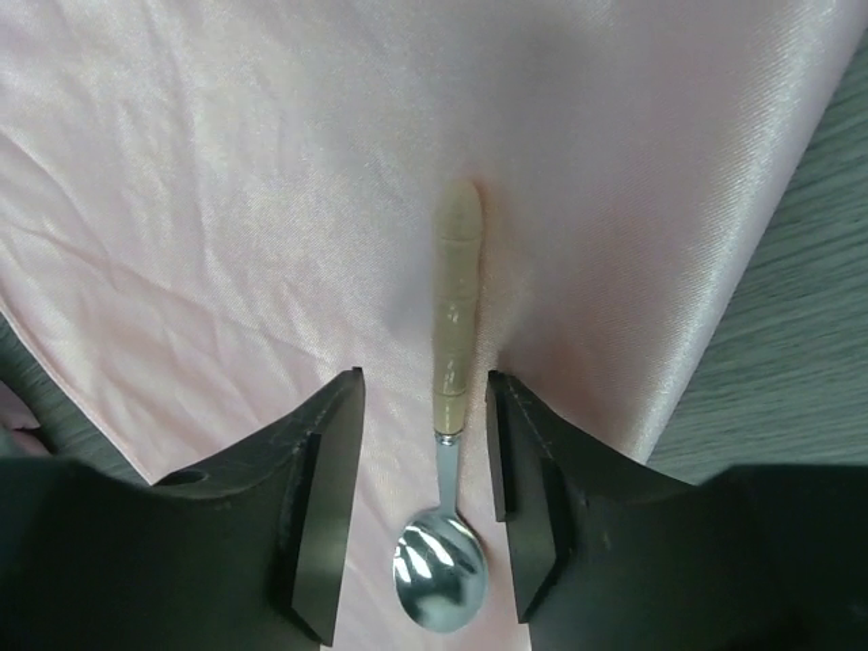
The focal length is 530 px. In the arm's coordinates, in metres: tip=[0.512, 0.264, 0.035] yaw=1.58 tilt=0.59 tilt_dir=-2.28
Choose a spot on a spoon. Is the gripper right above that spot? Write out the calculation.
Spoon: at (438, 563)
Where the gripper would land: (431, 383)
Offset right in the picture ~ 0.002 m
Offset up in the picture ~ -0.079 m
Picture right, in the arm's axes = (cos(yaw), sin(yaw)) = (cos(1.58), sin(1.58)) = (-0.009, 1.000)
Picture up, in the arm's axes = (-sin(yaw), cos(yaw)) = (-1.000, -0.009)
Move = offset right * picture right + offset up * picture up = 0.002 * (-0.009, 1.000) + (-0.079) * (-1.000, -0.009) = (0.079, 0.003) m
Goal = tip + move = (0.512, 0.264) + (0.079, 0.003) = (0.591, 0.267) m
Length of the move = sqrt(0.079**2 + 0.003**2) = 0.079 m
Lined up (within 0.02 m)? 0.079 >= 0.02, so no
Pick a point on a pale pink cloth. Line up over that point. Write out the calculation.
Pale pink cloth: at (224, 170)
Where the gripper would land: (431, 383)
Offset right in the picture ~ -0.069 m
Offset up in the picture ~ 0.053 m
Picture right, in the arm's axes = (cos(yaw), sin(yaw)) = (cos(1.58), sin(1.58)) = (-0.009, 1.000)
Picture up, in the arm's axes = (-sin(yaw), cos(yaw)) = (-1.000, -0.009)
Move = offset right * picture right + offset up * picture up = -0.069 * (-0.009, 1.000) + 0.053 * (-1.000, -0.009) = (-0.052, -0.069) m
Goal = tip + move = (0.512, 0.264) + (-0.052, -0.069) = (0.460, 0.195) m
Length of the move = sqrt((-0.052)**2 + (-0.069)**2) = 0.086 m
Lined up before the move (within 0.02 m)? 0.086 >= 0.02, so no
